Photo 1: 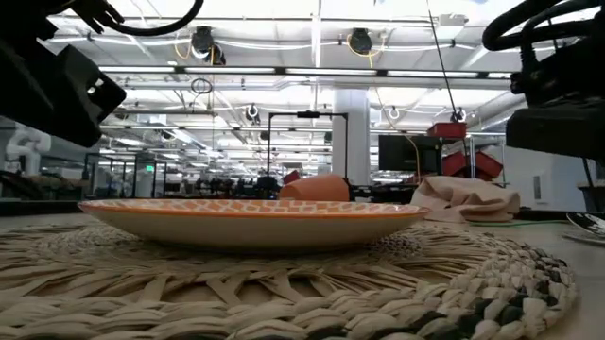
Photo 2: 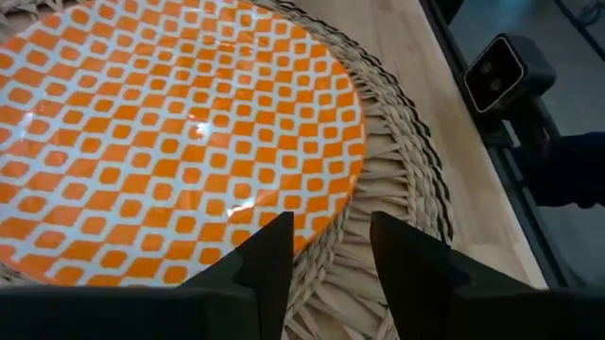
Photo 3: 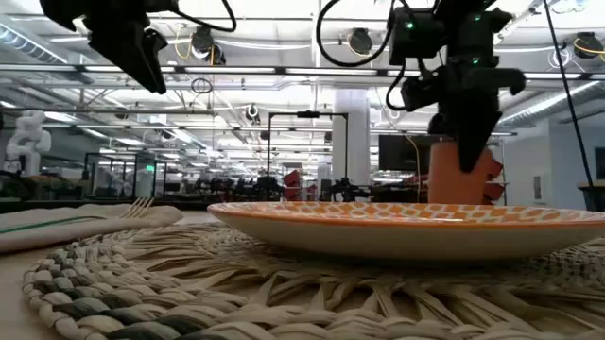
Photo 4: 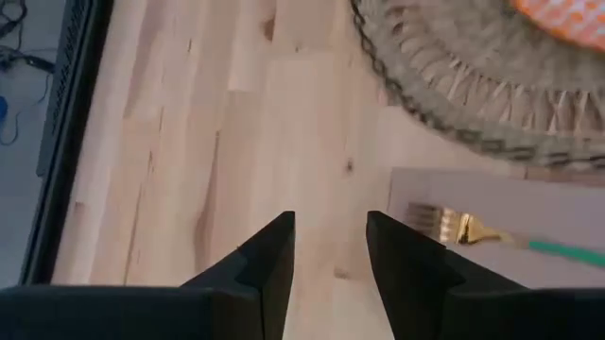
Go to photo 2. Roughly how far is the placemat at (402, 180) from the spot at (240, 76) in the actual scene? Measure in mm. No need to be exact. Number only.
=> 130
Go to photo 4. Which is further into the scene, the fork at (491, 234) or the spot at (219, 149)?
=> spot at (219, 149)
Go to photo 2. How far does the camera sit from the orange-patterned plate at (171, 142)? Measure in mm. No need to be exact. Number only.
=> 177
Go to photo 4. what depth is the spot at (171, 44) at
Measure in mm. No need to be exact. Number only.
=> 361
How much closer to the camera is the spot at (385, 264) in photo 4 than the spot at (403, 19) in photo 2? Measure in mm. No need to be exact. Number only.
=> 221
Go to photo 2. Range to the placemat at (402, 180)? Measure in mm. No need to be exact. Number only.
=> 201
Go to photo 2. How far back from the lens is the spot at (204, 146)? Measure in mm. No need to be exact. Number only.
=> 179
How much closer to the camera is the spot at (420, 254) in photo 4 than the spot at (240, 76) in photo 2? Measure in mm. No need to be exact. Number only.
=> 141
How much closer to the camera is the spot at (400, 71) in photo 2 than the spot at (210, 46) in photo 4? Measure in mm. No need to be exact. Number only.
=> 82
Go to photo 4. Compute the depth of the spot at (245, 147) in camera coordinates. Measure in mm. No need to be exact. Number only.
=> 312
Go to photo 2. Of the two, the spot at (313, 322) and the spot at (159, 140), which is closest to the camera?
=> spot at (313, 322)
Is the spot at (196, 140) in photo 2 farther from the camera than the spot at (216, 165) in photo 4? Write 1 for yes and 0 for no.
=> 0
